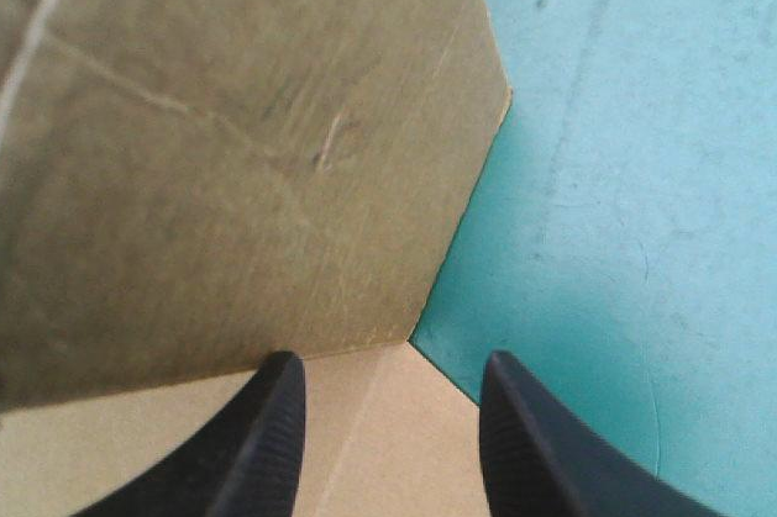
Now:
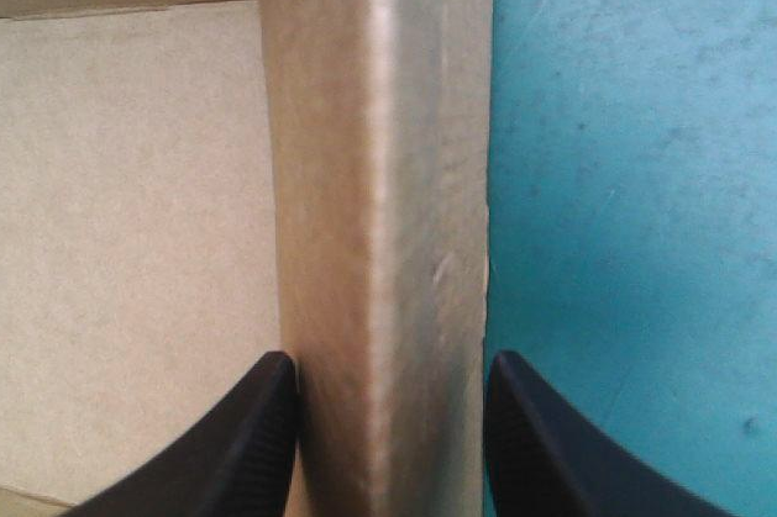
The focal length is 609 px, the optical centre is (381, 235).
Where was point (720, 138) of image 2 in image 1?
out of view
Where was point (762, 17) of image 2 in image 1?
out of view
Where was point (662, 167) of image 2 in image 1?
out of view
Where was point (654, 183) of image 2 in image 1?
out of view
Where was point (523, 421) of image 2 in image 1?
on the gripper
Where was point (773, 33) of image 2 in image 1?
out of view
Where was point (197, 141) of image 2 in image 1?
out of view
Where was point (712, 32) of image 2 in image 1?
out of view
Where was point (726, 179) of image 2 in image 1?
out of view
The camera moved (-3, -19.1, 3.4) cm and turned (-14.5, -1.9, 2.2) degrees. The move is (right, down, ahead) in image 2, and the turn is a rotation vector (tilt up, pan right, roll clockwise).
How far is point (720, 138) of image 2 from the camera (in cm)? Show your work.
Match in image 1: out of view, so can't triangulate
Depth: about 14.7 cm
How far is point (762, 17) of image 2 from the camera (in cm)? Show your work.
Match in image 1: out of view, so can't triangulate
Depth: about 14.1 cm
